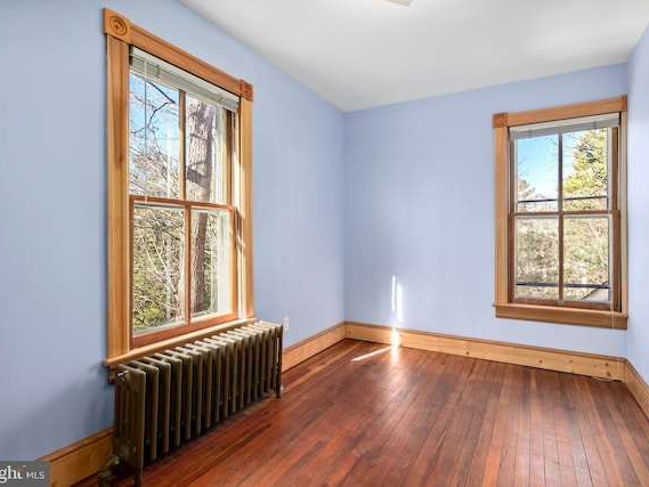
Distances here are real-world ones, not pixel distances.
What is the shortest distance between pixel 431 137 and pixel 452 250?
4.17ft

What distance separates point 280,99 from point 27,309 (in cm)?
252

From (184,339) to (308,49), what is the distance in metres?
2.44

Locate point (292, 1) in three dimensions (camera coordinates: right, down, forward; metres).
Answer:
(-0.21, -1.58, 2.33)

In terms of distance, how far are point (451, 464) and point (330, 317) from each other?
2.31 metres

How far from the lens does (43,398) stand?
5.68 ft

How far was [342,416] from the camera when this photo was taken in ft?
8.22

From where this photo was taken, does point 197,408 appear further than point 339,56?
No

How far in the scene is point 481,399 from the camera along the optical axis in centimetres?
275

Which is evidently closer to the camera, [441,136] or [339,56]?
[339,56]

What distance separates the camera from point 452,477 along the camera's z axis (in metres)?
1.86

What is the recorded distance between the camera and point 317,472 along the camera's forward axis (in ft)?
6.28

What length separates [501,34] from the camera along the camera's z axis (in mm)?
2662

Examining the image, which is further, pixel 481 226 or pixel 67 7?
pixel 481 226

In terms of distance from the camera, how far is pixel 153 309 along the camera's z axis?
91.1 inches

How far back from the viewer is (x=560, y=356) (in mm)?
3296

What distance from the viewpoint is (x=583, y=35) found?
2652 mm

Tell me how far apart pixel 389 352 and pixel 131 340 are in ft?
8.63

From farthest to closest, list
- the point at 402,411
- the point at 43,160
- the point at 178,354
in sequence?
the point at 402,411, the point at 178,354, the point at 43,160

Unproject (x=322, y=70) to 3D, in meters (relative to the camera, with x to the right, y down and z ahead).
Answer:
(-0.02, -1.62, 3.32)

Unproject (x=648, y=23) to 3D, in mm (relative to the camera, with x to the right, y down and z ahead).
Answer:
(2307, -1568, 2452)

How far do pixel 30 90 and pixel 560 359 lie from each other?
4.35m

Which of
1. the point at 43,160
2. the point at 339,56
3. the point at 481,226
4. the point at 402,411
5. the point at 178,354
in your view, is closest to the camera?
the point at 43,160
